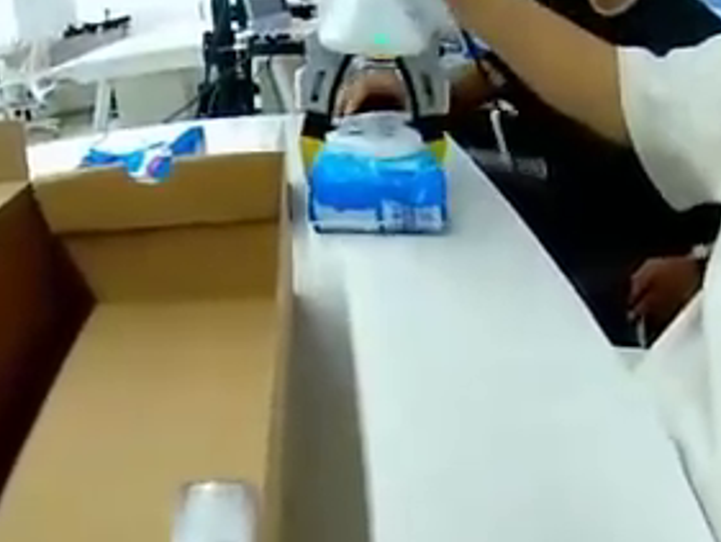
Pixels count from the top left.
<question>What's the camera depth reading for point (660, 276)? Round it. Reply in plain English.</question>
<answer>It's about 69 centimeters away.</answer>
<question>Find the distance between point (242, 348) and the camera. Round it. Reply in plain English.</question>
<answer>28 centimeters, roughly.</answer>
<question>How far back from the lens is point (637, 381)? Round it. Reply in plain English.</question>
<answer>Approximately 29 centimeters.</answer>
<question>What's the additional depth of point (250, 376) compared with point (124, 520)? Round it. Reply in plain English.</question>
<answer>8 centimeters farther.</answer>
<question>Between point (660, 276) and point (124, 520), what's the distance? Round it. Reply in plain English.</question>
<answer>approx 74 centimeters</answer>
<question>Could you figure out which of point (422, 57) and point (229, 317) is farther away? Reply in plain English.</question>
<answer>Point (422, 57) is deeper.</answer>
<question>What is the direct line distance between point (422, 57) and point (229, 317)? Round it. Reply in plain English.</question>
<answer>About 24 centimeters, straight-line.</answer>
